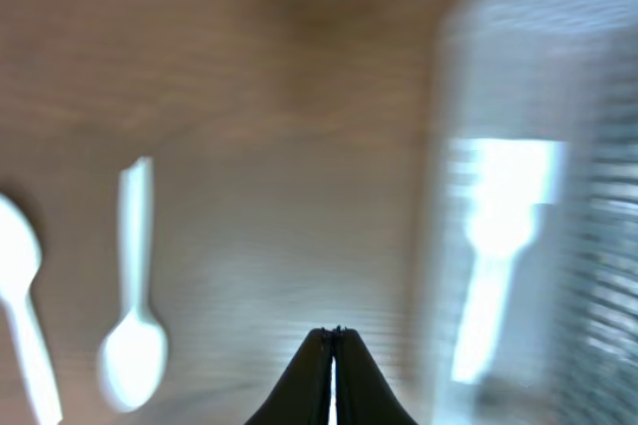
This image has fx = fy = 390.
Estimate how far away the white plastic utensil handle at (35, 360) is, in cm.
26.0
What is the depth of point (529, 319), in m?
0.294
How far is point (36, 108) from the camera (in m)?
0.240
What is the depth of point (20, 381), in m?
0.266
